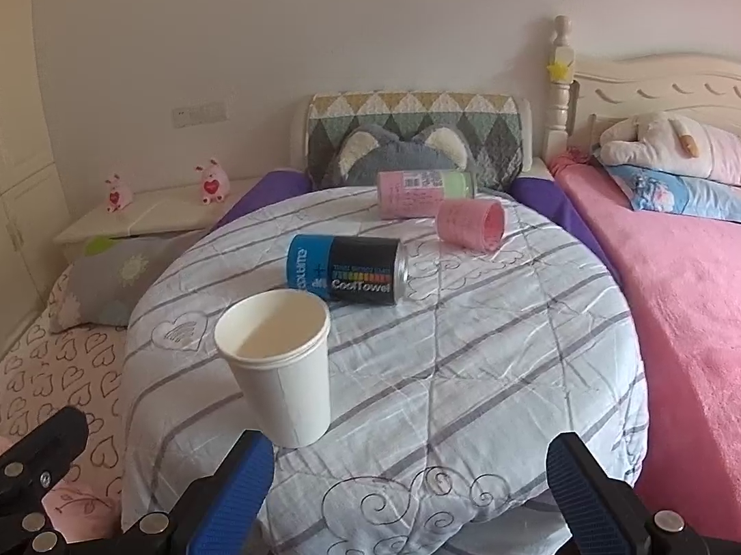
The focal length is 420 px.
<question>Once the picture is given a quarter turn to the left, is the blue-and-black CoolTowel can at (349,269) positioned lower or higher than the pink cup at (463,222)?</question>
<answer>lower</answer>
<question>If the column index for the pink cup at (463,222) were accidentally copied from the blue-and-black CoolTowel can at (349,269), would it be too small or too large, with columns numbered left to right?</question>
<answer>too small</answer>
